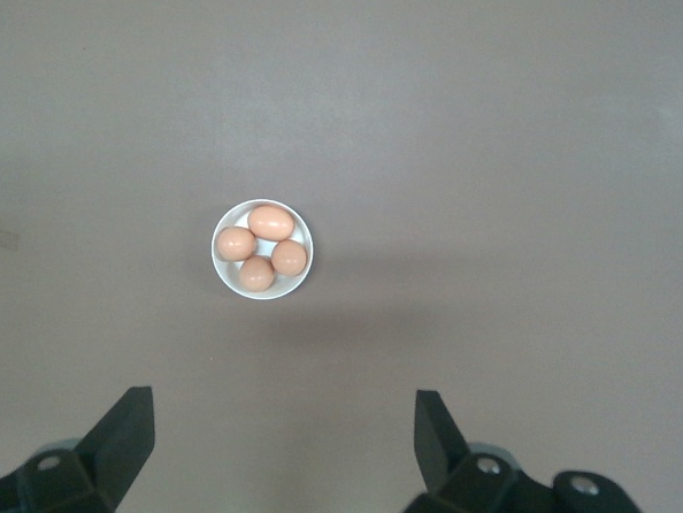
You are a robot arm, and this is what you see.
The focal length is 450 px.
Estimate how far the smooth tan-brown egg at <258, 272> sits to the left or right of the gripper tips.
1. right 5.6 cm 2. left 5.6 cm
2
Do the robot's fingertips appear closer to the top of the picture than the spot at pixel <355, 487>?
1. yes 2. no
1
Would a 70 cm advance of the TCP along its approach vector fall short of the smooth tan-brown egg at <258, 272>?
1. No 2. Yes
1
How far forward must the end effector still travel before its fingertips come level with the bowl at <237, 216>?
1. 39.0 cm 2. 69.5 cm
1
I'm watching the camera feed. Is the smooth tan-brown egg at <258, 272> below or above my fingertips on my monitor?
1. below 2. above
2
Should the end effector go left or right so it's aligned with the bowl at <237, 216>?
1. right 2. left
2
